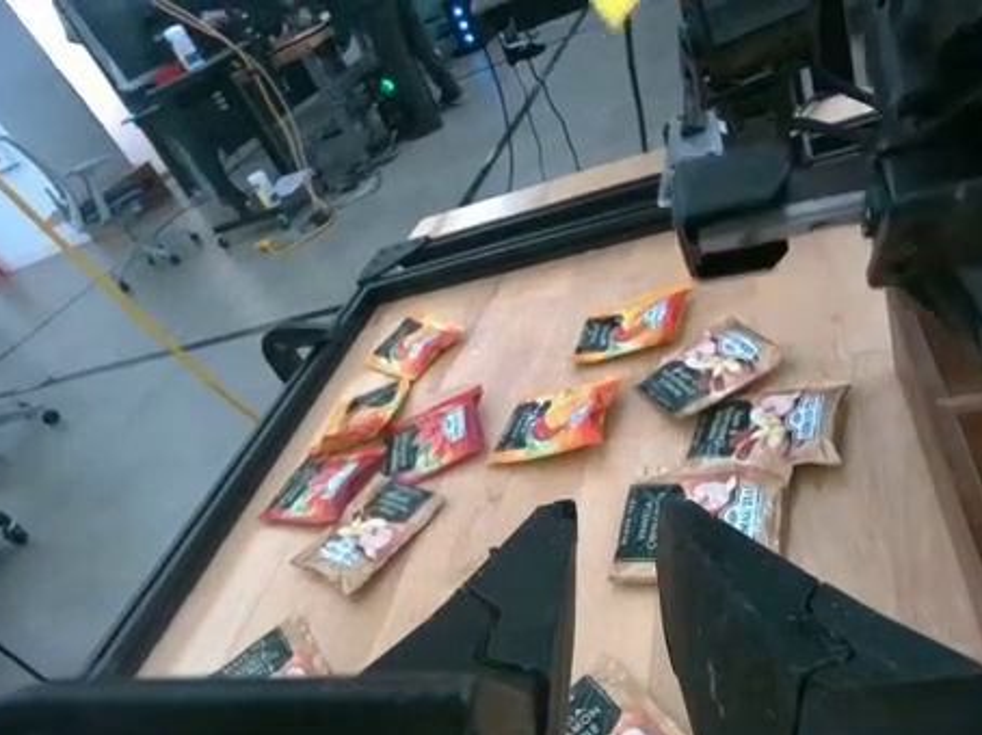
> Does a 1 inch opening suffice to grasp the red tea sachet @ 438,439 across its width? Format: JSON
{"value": false}
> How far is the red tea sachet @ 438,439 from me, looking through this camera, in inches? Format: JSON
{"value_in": 17.5}
